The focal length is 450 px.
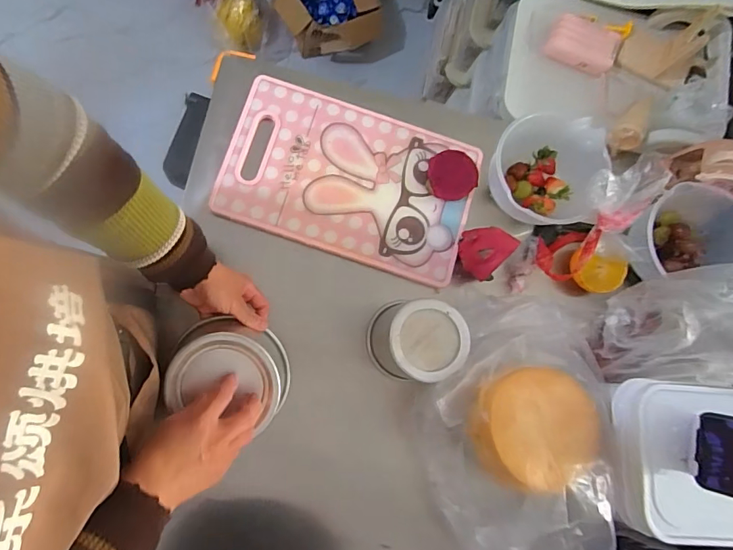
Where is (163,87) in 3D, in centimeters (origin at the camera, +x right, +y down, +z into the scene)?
(-61.4, -56.7, 127.5)

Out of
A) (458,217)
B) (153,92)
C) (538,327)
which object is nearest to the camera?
(538,327)

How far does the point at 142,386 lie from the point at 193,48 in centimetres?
122.2

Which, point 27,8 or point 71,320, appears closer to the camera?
point 71,320

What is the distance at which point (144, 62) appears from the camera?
50.70 inches

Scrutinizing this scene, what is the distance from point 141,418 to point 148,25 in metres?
1.374

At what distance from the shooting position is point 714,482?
1.688 ft

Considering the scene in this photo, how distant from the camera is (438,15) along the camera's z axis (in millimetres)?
1523

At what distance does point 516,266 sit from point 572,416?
0.740 ft

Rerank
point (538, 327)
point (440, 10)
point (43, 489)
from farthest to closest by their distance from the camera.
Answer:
1. point (440, 10)
2. point (538, 327)
3. point (43, 489)

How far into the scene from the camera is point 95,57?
126.9 centimetres

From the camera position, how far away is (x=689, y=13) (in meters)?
0.761

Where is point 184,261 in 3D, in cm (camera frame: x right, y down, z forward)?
(-21.3, -1.6, 49.7)

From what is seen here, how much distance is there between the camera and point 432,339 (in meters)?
0.555

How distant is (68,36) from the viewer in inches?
50.43

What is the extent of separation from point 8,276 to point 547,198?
654 mm

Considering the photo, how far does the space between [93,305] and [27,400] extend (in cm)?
7.3

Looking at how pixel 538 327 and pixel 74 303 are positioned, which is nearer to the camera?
pixel 74 303

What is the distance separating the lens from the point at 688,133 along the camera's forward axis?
2.408 feet

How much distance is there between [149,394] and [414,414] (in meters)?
0.340

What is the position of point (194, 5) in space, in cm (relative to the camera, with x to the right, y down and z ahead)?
(-54.7, -85.2, 134.7)

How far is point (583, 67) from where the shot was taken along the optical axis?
765 millimetres

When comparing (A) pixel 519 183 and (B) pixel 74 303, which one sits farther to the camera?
(A) pixel 519 183
